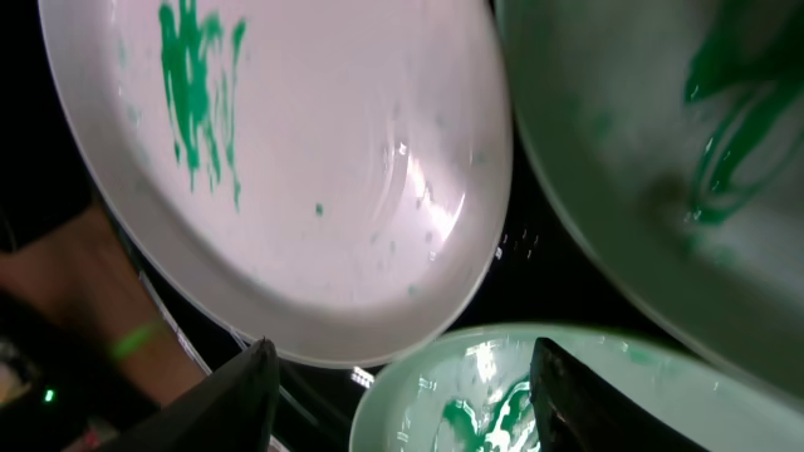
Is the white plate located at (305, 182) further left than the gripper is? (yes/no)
yes
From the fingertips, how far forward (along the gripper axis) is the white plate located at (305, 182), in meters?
0.070
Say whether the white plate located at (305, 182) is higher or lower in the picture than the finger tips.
higher
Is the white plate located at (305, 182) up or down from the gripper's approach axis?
up
